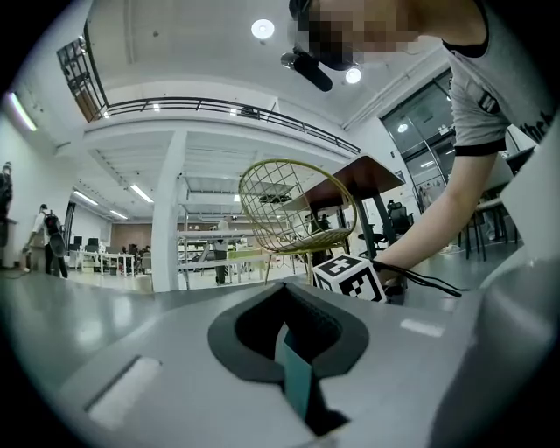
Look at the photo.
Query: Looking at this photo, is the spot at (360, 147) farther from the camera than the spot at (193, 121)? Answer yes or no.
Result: Yes.
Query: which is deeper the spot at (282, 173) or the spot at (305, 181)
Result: spot at (305, 181)
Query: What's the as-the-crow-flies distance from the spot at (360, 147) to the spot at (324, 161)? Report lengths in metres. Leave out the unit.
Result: 2.6
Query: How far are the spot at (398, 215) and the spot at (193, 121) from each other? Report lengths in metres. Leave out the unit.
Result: 4.9
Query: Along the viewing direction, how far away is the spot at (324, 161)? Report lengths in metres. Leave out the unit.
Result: 2.9
